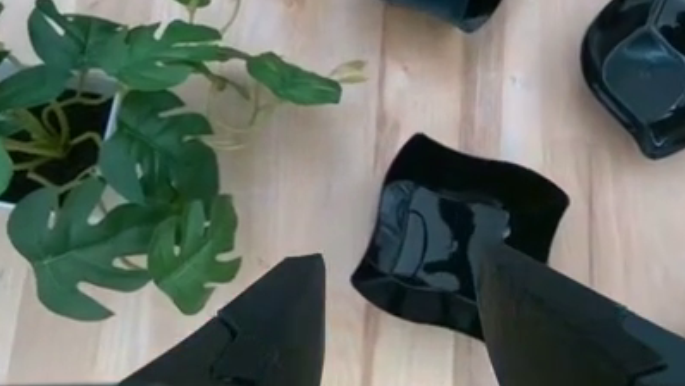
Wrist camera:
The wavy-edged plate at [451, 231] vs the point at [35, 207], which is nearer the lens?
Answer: the point at [35, 207]
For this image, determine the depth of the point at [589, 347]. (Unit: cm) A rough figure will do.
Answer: approx. 7 cm
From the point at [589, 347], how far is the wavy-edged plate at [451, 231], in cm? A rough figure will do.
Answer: approx. 24 cm
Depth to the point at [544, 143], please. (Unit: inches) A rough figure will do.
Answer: approx. 12 in
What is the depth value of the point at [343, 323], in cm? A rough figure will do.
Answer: approx. 29 cm
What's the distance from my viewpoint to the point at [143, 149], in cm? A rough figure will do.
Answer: approx. 22 cm
